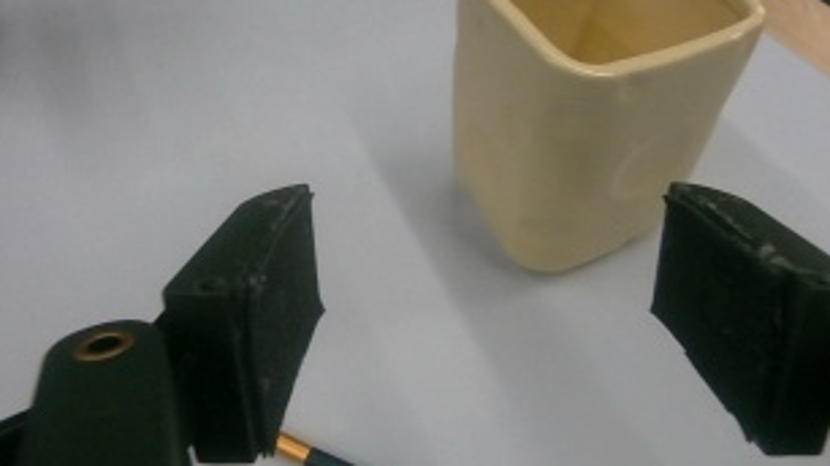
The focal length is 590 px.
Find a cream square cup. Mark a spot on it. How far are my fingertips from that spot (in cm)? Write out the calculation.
Where the fingertips would meet: at (493, 277), depth ~ 11.2 cm
Cream square cup: at (598, 93), depth ~ 17.4 cm
Ahead = object depth - fingertip depth = 17.4 - 11.2 = 6.2 cm
Right of the fingertips ~ 3.6 cm
Down from the fingertips ~ -5.1 cm
Total distance = sqrt(ahead**2 + right**2 + down**2) = sqrt(6.2**2 + 3.6**2 + (-5.1)**2) = 8.8 cm
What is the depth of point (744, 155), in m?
0.310
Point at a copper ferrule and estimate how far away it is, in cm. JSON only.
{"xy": [294, 448], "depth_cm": 20.7}
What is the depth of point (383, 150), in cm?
30.5
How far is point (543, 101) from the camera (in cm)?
18.3
